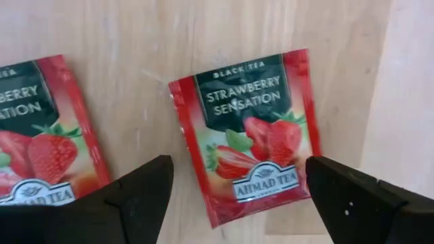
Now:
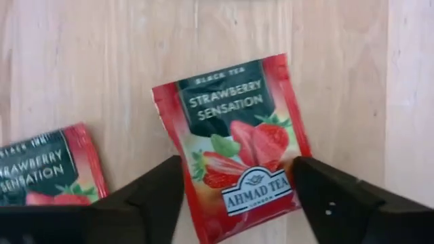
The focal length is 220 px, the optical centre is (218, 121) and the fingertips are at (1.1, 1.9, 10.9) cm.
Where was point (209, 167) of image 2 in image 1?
[222, 159]
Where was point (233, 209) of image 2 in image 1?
[242, 197]
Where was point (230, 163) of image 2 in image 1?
[241, 157]
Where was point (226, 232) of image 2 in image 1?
[234, 215]
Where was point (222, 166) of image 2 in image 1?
[234, 159]
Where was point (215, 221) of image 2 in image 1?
[224, 206]
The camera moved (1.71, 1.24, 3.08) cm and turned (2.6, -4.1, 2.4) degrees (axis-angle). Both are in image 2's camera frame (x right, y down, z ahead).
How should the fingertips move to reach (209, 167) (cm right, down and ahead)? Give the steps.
Match in image 1: (222, 159)
Lens distortion: small
Corrected for the turn = (222, 159) rotated by (-2.6, 4.1, -2.4) degrees = (240, 169)
Parallax in x = 240 - 209 = 31 px
Pixels from centre = 240 - 218 = 22 px
Depth = (focal length * move right - pixels from centre * move ahead) / parallax = (220 * 1.71 - 22 * 3.08) / 31 = (376.2 - 67.76) / 31 = 308.44 / 31 = 9.9 cm
Right of the camera = (x - centre x) * depth / focal length = (209 - 218) * 9.9 / 220 = -0.4 cm
Down from the camera = (y - centre y) * depth / focal length = (167 - 121) * 9.9 / 220 = 2.1 cm
Offset = (right, down, depth) - fingertips = (-0.4, 2.1, 9.9) - (1.1, 1.9, 10.9) = (-1.5, 0.2, -1.0) cm
Between the fingers? yes
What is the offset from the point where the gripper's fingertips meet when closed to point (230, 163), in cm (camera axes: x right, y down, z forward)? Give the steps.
Match in image 1: (241, 157)
Lens distortion: small
Corrected for the turn = (241, 157) rotated by (-2.6, 4.1, -2.4) degrees = (259, 166)
Parallax in x = 259 - 230 = 29 px
Pixels from centre = 259 - 218 = 41 px
Depth = (focal length * move right - pixels from centre * move ahead) / parallax = (220 * 1.71 - 41 * 3.08) / 29 = (376.2 - 126.28) / 29 = 249.92 / 29 = 8.6 cm
Right of the camera = (x - centre x) * depth / focal length = (230 - 218) * 8.6 / 220 = 0.5 cm
Down from the camera = (y - centre y) * depth / focal length = (163 - 121) * 8.6 / 220 = 1.6 cm
Offset = (right, down, depth) - fingertips = (0.5, 1.6, 8.6) - (1.1, 1.9, 10.9) = (-0.6, -0.3, -2.3) cm
Between the fingers? maybe
